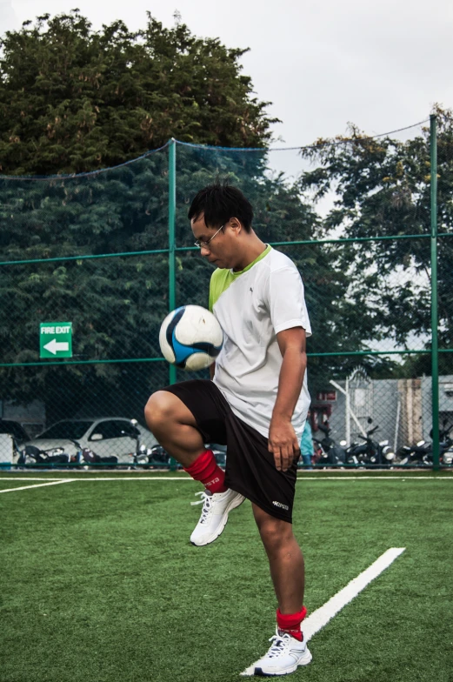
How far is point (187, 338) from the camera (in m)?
3.35
